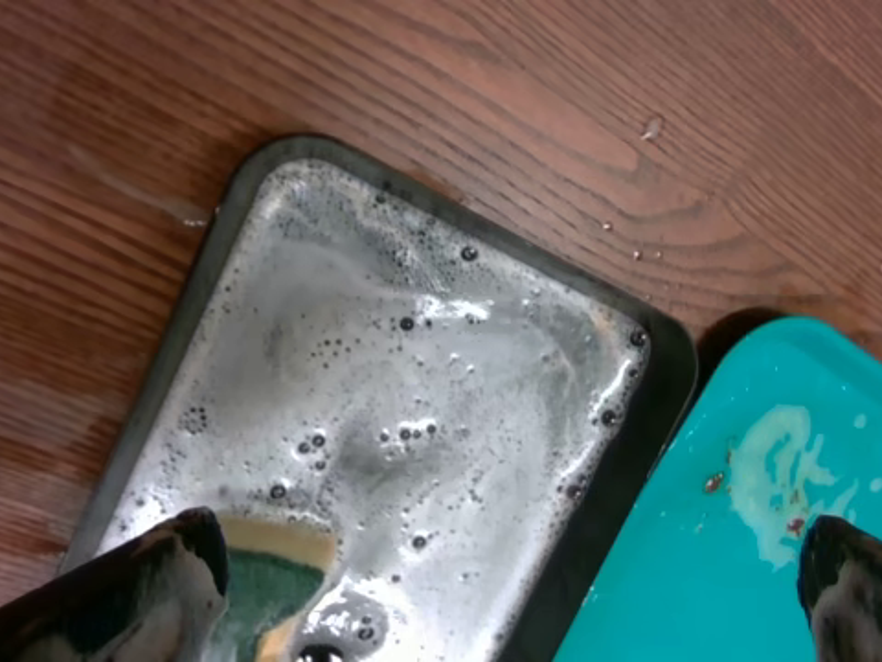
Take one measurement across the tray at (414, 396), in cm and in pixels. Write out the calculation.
Physical size: about 19.6 cm
Edge pixels: (163, 338), (612, 536)
Apparent size = sqrt((612 - 163)^2 + (536 - 338)^2) = 491 px
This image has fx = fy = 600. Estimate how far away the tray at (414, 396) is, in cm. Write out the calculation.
Depth = focal length * physical size / apparent size = 600 * 19.6 / 491 = 24.0 cm
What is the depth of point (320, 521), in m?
0.243
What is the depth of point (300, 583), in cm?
24.5
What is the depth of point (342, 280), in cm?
22.5
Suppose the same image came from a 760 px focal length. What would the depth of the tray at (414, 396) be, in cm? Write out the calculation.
Depth = focal length * physical size / apparent size = 760 * 19.6 / 491 = 30.3 cm
